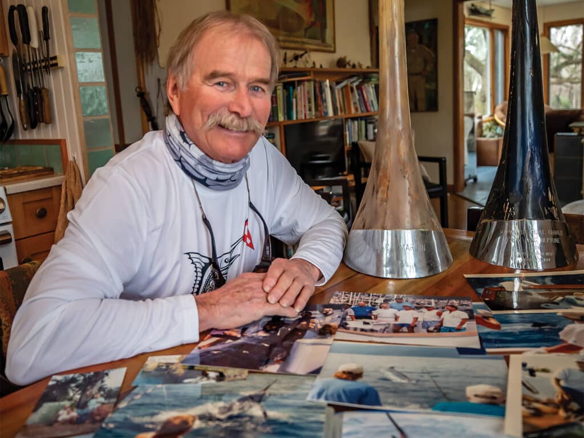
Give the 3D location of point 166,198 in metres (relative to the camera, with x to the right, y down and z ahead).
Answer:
(-0.26, -0.04, 1.08)

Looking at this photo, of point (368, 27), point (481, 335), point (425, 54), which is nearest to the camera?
point (481, 335)

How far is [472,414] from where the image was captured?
0.58 meters

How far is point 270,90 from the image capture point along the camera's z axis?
121 cm

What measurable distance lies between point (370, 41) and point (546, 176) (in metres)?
4.69

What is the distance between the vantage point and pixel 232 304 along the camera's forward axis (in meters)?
0.88

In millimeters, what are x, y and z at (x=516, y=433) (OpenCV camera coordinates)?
(234, 223, 539)

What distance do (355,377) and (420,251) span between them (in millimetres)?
453

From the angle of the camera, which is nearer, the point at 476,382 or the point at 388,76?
the point at 476,382

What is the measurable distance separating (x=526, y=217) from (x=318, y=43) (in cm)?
391

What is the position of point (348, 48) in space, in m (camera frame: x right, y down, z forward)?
(0.56, -1.69, 5.12)

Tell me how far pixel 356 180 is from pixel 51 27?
2669mm

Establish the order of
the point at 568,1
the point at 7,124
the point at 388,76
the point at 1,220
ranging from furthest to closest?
the point at 568,1 > the point at 7,124 > the point at 1,220 > the point at 388,76

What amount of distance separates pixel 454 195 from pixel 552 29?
6.61 meters

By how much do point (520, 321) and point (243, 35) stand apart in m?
0.77

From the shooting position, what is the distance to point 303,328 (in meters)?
0.84

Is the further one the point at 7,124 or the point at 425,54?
the point at 425,54

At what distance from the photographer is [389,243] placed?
3.48 ft

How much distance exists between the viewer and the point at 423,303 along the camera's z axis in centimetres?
93

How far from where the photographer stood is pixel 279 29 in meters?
4.17

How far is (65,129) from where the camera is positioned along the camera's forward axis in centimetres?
261

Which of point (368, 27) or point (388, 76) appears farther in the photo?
point (368, 27)

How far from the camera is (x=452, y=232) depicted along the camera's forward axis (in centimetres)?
143
